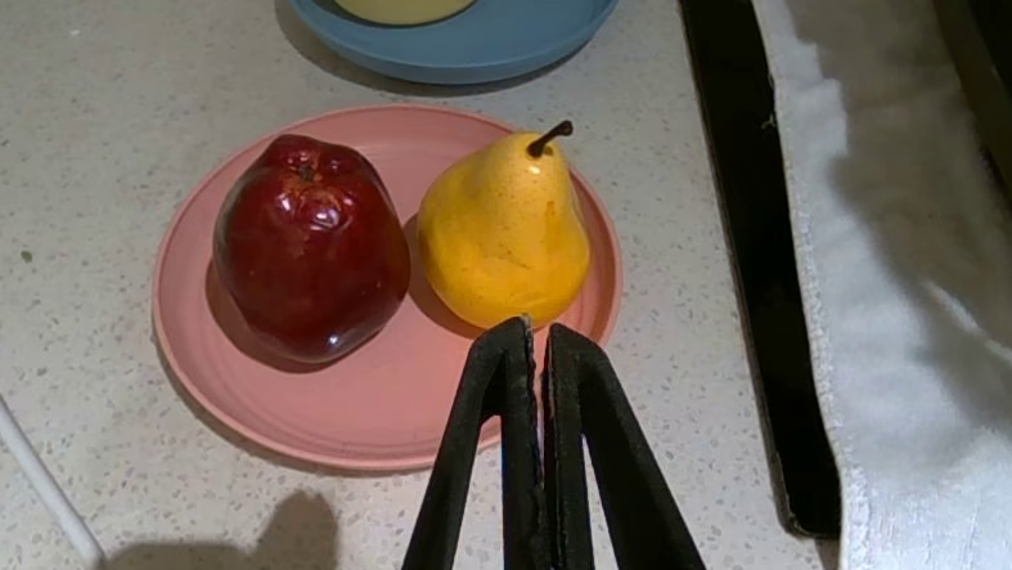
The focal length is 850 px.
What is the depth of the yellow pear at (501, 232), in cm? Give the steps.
Physical size ~ 6.7 cm
Endpoints: (418, 246), (583, 219)
Apparent size = sqrt((583 - 418)**2 + (246 - 219)**2) = 167 px
Depth = focal length * physical size / apparent size = 850 * 6.7 / 167 = 34.1 cm
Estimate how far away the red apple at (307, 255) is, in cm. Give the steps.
Physical size ~ 7.5 cm
Endpoints: (224, 199), (394, 313)
Apparent size = sqrt((394 - 224)**2 + (313 - 199)**2) = 205 px
Depth = focal length * physical size / apparent size = 850 * 7.5 / 205 = 31.1 cm
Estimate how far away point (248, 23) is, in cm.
49.4
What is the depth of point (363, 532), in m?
0.32
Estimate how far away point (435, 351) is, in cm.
35.5
